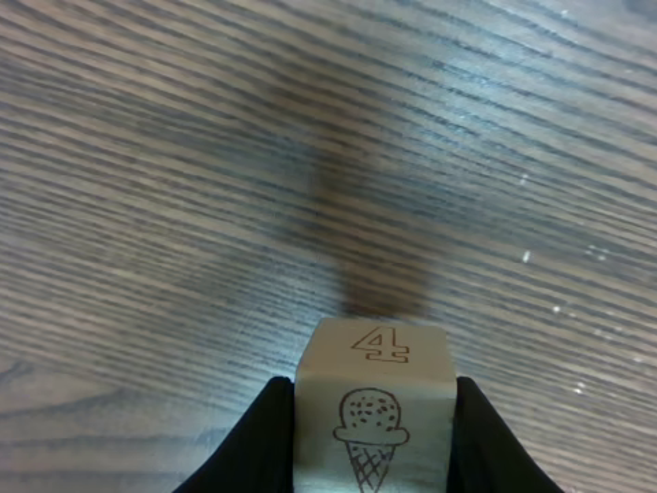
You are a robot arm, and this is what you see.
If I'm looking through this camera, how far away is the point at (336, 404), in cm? 8.0 cm
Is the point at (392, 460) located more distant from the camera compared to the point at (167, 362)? no
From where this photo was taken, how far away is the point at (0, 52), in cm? 12.6 cm
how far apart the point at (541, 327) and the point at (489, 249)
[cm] 3.0 cm
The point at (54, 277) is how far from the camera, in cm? 14.1 cm
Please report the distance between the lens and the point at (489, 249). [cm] 12.7 cm
